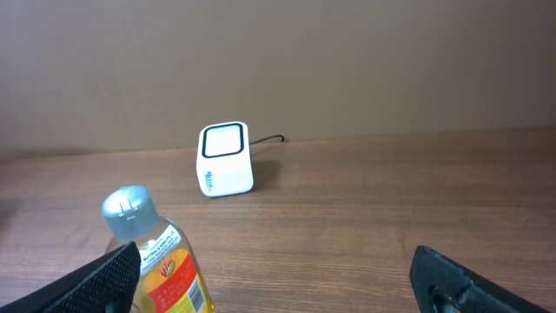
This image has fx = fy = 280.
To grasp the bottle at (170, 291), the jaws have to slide left.
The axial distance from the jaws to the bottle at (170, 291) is 3 inches.
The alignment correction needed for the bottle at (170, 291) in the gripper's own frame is 3 inches to the left and 4 inches down.
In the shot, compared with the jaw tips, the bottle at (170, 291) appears lower.
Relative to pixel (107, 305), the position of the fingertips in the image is higher.
